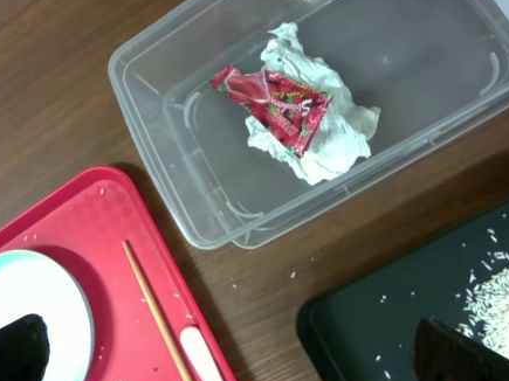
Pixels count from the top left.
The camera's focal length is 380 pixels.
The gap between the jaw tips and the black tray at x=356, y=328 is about twenty-eight centimetres.
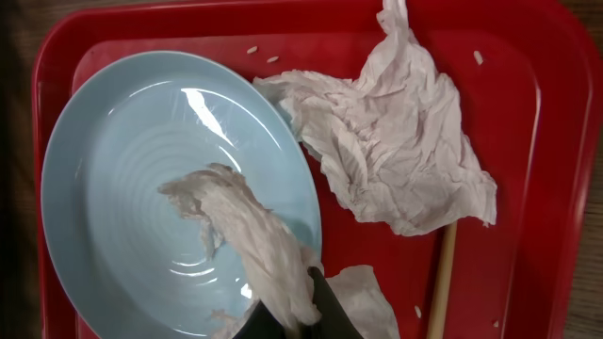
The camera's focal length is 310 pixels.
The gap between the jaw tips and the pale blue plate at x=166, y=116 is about fourteen centimetres.
